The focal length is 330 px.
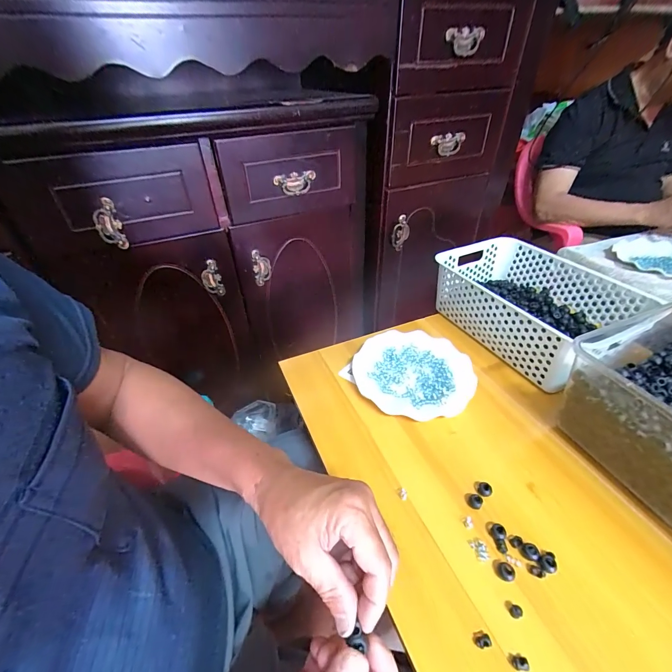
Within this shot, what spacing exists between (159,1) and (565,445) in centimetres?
80.7

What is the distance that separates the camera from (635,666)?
0.28 meters

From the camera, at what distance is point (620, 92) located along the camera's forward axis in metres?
0.91

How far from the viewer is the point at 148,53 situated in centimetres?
46.6

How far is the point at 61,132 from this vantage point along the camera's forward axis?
49.4 centimetres

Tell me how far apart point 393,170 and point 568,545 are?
2.304ft

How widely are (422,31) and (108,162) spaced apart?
0.58 m

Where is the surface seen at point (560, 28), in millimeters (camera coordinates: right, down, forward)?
(678, -928, 1008)

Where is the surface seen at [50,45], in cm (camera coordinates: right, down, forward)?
(-37.6, -38.2, 44.0)

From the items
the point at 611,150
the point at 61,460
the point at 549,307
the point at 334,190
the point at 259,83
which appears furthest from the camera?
the point at 611,150

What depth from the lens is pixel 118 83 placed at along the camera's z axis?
0.86 metres

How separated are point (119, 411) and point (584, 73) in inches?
65.69

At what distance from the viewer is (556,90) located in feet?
3.99

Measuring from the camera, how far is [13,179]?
506 mm

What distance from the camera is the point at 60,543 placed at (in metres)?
0.19

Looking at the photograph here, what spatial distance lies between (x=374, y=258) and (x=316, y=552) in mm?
757

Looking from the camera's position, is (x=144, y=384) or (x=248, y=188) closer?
(x=144, y=384)

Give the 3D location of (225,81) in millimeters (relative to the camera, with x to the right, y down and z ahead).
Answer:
(-287, -662, 870)

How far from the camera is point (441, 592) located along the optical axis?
1.062ft

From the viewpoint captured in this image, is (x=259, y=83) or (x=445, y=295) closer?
(x=445, y=295)

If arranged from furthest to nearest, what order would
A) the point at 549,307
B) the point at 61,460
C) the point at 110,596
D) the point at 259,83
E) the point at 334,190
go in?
the point at 259,83 > the point at 334,190 > the point at 549,307 > the point at 110,596 > the point at 61,460

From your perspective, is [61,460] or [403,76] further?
[403,76]

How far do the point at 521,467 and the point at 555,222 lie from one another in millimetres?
883
